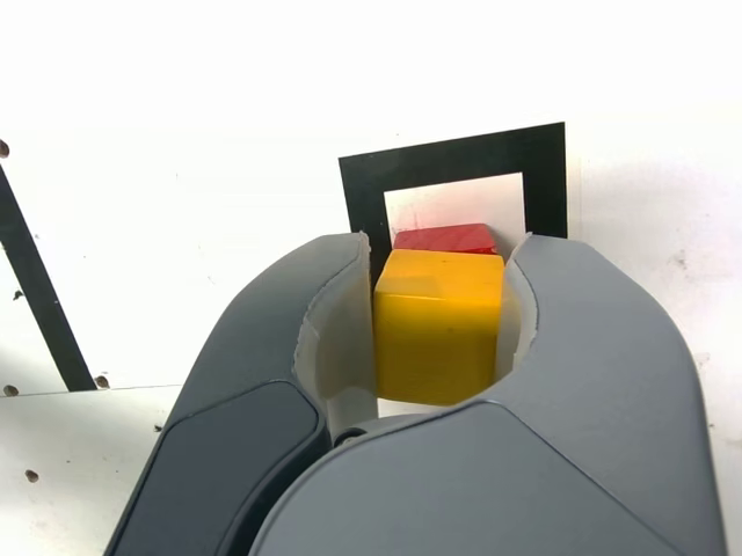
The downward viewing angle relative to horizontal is 69 degrees.
